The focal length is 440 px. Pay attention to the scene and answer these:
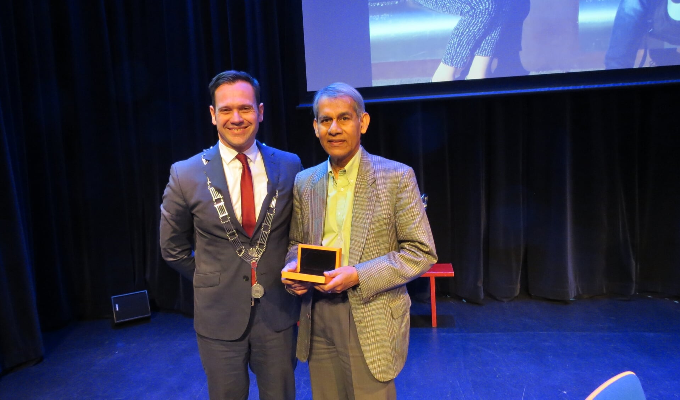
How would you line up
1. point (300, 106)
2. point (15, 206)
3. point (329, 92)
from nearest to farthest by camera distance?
point (329, 92), point (15, 206), point (300, 106)

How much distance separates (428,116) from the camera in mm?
4051

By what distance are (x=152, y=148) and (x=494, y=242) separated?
3340mm

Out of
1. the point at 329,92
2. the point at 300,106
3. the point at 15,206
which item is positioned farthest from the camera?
the point at 300,106

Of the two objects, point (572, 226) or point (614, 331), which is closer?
point (614, 331)

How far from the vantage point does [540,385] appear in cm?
266

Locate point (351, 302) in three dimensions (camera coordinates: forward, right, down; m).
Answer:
(1.43, 0.04, 0.34)

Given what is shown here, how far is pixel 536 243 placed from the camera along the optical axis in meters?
4.04

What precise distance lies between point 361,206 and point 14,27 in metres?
3.76

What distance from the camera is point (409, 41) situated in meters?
3.77

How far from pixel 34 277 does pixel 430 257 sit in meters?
3.89

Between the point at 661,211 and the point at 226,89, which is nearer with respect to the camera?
the point at 226,89

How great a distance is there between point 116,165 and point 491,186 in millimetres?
3538

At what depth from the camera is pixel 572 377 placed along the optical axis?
2.73 meters

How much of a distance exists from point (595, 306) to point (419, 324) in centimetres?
160

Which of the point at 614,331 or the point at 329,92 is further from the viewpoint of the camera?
the point at 614,331

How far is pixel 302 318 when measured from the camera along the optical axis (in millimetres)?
1543

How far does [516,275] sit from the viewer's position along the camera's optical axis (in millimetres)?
4039

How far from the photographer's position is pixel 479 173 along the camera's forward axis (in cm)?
399

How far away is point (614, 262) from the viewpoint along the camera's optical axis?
4027 millimetres

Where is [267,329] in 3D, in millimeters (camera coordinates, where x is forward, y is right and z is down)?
(1653, -276, 492)

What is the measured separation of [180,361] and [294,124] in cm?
226

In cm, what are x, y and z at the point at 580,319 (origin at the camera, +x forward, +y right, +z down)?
(359, 198, 99)
